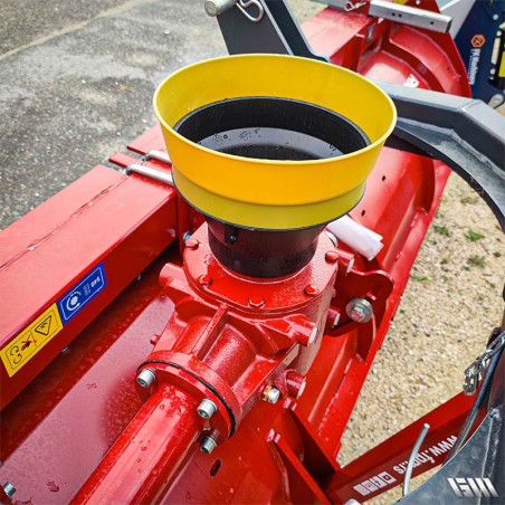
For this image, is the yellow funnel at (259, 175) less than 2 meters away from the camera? Yes
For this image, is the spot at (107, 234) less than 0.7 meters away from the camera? No
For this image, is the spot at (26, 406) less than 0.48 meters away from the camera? No
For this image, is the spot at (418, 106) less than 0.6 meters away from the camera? No
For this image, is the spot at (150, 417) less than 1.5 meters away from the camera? Yes
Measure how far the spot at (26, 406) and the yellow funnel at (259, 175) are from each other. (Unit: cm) 51.9
